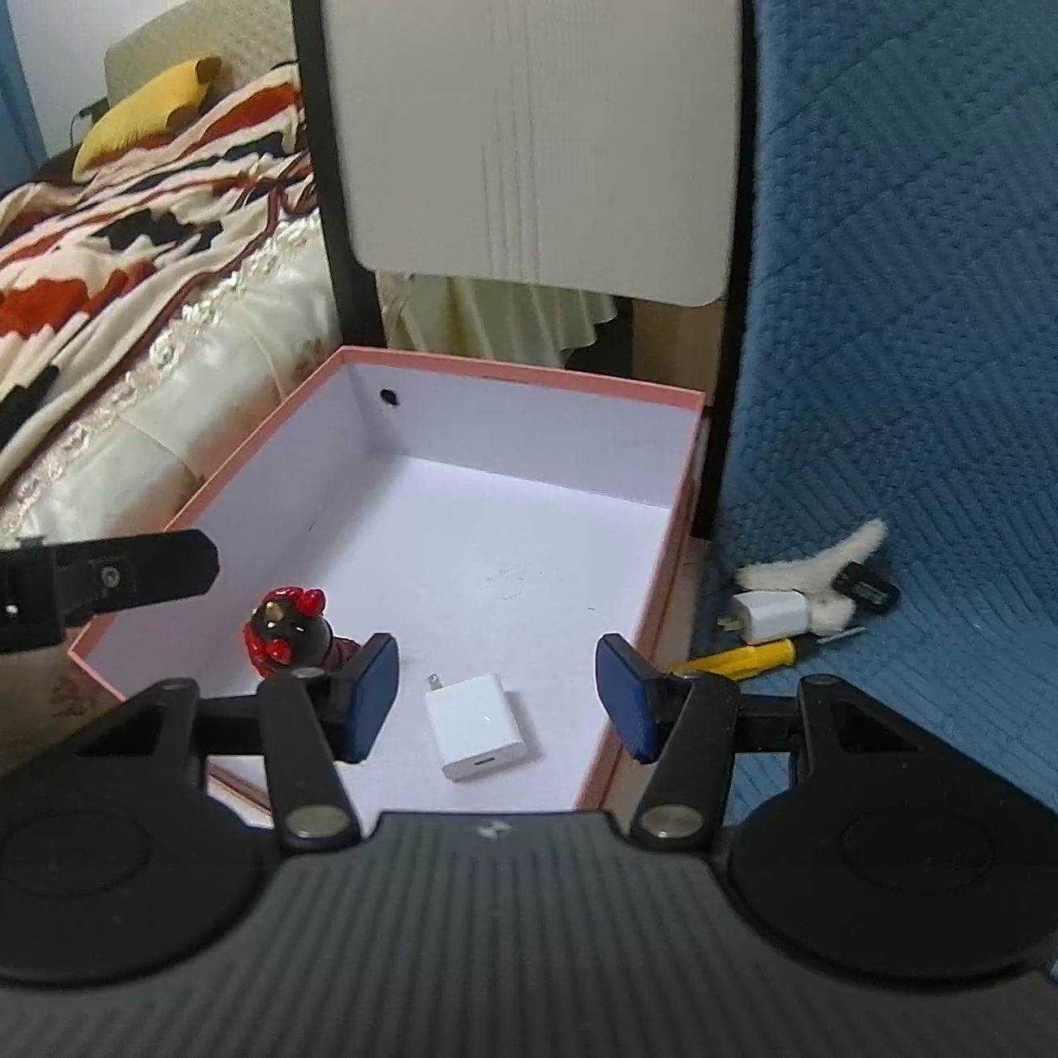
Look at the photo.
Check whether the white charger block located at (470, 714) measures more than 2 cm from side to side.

yes

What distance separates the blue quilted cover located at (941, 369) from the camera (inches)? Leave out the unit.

11.2

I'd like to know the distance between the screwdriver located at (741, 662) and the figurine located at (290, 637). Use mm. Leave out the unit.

293

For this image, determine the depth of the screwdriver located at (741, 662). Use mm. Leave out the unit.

368

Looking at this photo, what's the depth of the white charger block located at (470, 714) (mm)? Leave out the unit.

353

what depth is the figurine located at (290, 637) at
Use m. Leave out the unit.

0.350

